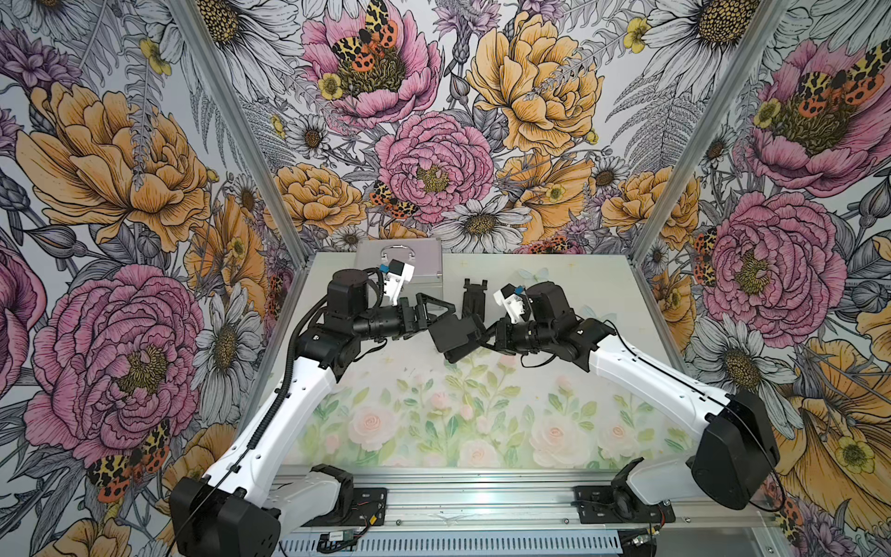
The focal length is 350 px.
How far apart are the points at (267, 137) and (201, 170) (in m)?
0.22
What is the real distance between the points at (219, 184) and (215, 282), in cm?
23.8
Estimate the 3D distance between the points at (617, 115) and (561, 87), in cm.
17.3
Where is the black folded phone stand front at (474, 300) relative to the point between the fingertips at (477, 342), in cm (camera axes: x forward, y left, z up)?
24.2, -0.5, 8.5
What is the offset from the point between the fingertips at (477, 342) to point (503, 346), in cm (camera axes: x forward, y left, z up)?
-10.1, -4.4, 0.8
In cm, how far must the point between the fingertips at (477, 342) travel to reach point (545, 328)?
17.4
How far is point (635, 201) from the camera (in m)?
1.12
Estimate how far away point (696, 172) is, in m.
0.98
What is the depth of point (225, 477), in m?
0.40
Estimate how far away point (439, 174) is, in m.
1.03
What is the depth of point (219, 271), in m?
0.85
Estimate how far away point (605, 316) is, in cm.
107.9
